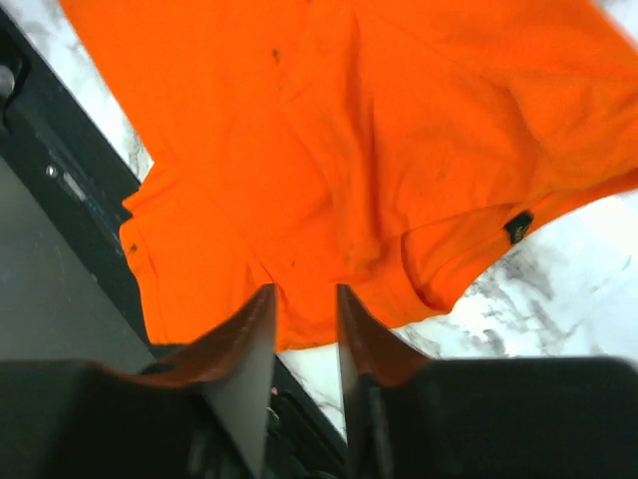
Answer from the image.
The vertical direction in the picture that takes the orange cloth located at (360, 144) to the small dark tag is down.
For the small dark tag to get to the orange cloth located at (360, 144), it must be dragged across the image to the left.
